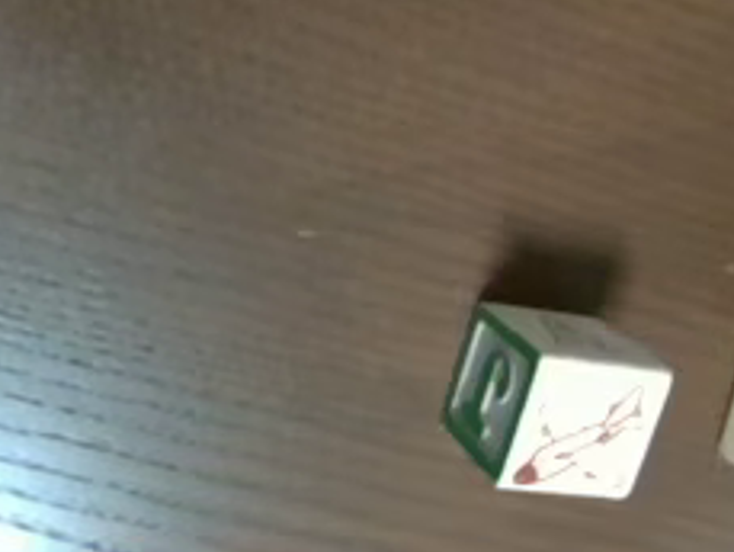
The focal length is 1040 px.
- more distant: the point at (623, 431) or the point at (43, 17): The point at (623, 431).
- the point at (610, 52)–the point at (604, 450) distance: 8 cm.
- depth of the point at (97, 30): 19 cm.
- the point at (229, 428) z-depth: 22 cm.
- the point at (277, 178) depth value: 21 cm.
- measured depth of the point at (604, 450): 22 cm.
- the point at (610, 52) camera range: 22 cm.
